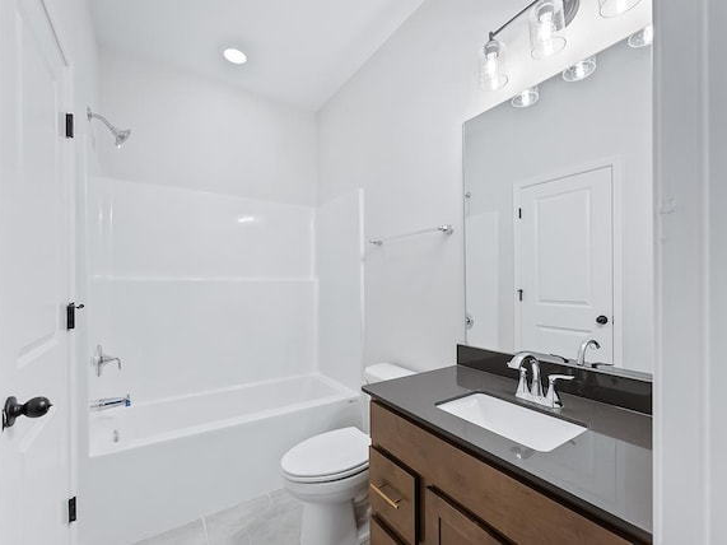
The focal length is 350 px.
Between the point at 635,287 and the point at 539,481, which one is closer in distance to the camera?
the point at 539,481

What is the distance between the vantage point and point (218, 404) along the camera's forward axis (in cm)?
263

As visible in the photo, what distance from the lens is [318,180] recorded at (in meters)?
3.08

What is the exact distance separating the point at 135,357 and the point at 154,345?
12 centimetres

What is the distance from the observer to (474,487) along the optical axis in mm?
848

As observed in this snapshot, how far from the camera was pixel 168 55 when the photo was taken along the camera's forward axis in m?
2.40

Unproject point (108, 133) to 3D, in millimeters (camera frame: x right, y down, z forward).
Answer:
(-1619, -891, 2333)

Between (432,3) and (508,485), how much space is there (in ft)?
6.87

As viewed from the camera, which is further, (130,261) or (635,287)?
(130,261)

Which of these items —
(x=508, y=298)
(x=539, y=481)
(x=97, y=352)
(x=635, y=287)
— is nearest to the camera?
(x=539, y=481)

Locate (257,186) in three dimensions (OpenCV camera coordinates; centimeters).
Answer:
(-84, -69, 287)

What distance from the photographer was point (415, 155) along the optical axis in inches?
75.5

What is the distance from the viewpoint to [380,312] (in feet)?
7.32

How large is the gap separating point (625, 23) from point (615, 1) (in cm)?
7

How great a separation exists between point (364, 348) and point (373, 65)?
1853 millimetres

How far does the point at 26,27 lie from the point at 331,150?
199 cm

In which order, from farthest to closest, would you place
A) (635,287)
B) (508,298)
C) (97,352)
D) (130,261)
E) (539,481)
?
1. (130,261)
2. (97,352)
3. (508,298)
4. (635,287)
5. (539,481)

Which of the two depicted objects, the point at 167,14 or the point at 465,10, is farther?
the point at 167,14

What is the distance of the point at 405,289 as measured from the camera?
2.01 m

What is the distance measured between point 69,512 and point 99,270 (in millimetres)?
1342

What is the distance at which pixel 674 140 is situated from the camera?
0.39m

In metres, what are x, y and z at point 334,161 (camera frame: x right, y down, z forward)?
(-0.22, -0.88, 2.80)

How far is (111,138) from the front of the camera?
7.68 feet
